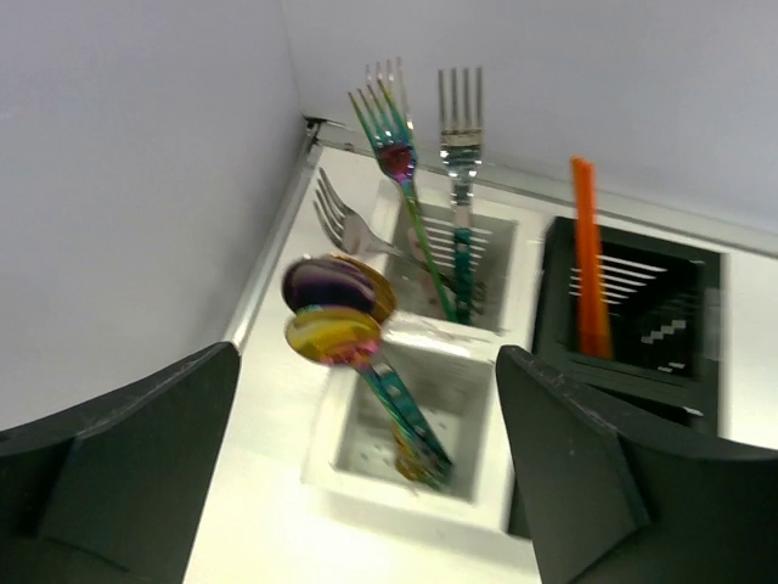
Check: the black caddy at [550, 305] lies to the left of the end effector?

no

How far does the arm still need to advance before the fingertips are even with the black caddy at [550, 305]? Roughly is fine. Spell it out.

nine centimetres

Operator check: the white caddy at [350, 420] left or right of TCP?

left

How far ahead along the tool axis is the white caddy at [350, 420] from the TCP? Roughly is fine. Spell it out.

three centimetres

